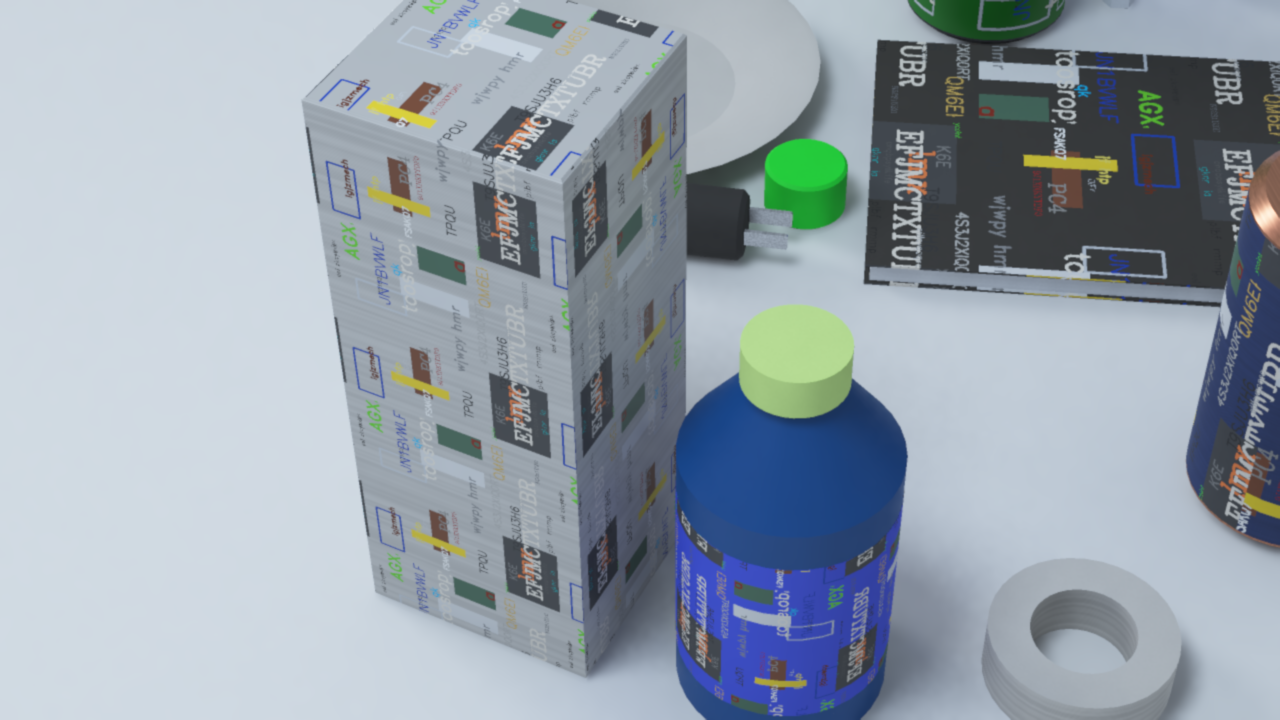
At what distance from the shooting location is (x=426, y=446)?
2.038 feet

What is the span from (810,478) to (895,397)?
0.18 metres

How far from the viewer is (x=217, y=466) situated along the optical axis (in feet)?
2.38

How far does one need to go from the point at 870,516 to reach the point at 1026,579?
0.10 metres

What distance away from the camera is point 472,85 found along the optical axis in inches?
21.75

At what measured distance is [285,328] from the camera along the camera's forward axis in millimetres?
774

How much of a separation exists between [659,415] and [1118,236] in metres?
0.23

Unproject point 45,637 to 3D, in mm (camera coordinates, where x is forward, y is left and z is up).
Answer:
(675, 185, -86)

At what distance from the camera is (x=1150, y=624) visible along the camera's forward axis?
0.65m

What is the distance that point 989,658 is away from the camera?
2.128ft

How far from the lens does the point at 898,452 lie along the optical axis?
0.59 meters

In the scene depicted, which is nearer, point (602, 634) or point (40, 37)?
point (602, 634)

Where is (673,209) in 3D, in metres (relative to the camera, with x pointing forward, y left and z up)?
(0.600, -0.009, 0.042)

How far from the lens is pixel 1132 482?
71.6cm

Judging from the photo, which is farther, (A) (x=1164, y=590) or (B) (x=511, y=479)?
(A) (x=1164, y=590)

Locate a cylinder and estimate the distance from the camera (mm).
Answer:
(806, 182), 797 mm

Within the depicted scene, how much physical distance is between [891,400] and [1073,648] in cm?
11.8

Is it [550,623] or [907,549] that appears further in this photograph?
[907,549]
